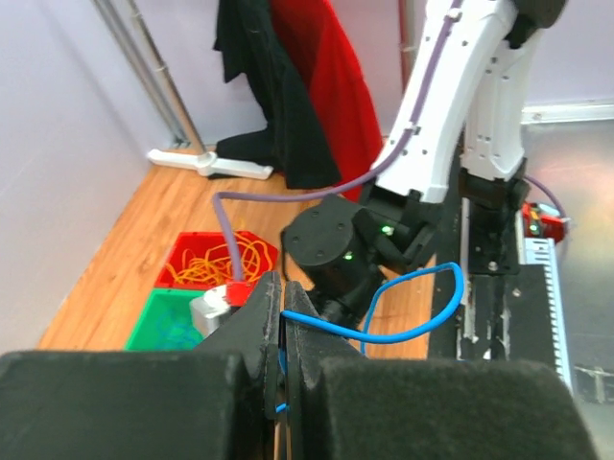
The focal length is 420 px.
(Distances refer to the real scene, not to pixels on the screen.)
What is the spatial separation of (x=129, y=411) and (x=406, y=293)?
2.115 feet

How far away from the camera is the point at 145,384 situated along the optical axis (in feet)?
0.106

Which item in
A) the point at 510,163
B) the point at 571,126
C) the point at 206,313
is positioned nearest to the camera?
the point at 206,313

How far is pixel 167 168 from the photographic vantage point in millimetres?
1023

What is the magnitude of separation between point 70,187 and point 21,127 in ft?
0.471

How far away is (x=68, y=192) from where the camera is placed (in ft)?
2.679

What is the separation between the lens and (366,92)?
0.533 m

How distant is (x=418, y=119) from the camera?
37.5 cm

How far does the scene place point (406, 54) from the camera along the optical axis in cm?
61.6

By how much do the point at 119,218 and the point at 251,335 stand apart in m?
0.953

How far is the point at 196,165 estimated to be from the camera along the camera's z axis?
0.955m

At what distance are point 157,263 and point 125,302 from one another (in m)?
0.098

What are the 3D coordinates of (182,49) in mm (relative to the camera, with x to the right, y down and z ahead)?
(-281, -408, 920)

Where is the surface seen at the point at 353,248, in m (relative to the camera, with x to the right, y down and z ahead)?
(0.036, 0.015, 0.331)

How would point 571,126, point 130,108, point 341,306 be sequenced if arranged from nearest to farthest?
point 341,306
point 571,126
point 130,108

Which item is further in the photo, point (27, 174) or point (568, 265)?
point (27, 174)

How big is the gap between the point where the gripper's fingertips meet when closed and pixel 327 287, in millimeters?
199

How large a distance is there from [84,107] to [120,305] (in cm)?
42.5

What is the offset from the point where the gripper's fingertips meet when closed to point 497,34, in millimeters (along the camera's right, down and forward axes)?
(169, -184, 207)

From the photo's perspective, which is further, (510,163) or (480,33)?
(510,163)

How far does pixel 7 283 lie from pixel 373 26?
81.9cm

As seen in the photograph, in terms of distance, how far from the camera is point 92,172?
0.871 meters

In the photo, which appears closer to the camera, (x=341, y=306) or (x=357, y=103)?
(x=341, y=306)

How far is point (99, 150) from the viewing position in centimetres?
88.8

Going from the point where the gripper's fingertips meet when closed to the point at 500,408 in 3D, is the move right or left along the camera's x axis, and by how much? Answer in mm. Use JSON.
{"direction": "right", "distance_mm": 24}

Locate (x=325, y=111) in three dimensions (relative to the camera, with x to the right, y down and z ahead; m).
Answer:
(0.025, -0.167, 0.589)

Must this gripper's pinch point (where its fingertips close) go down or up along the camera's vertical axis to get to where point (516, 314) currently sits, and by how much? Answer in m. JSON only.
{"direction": "down", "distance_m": 0.097}
